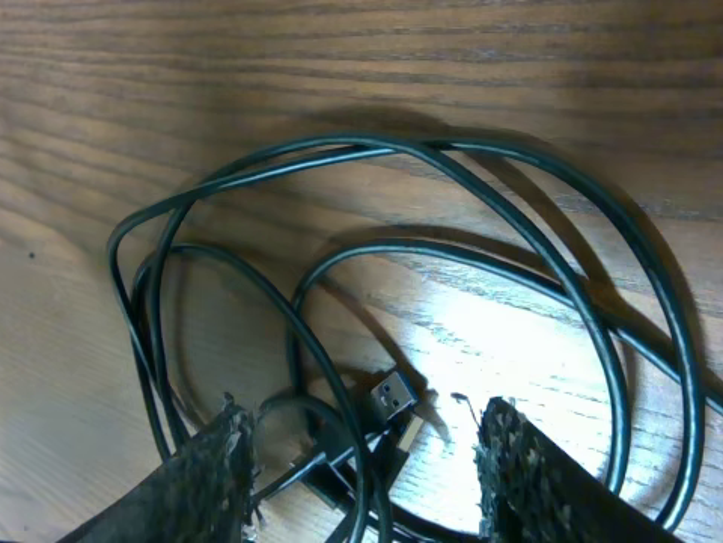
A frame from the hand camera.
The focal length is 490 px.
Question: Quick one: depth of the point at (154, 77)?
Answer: The depth is 198 mm.

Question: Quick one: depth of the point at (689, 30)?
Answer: The depth is 116 mm.

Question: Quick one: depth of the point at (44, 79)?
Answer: The depth is 231 mm.

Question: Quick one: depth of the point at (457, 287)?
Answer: The depth is 156 mm.

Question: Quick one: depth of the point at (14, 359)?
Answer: The depth is 303 mm.

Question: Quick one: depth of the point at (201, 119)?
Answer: The depth is 191 mm.

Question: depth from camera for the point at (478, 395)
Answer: I'd say 161 mm.

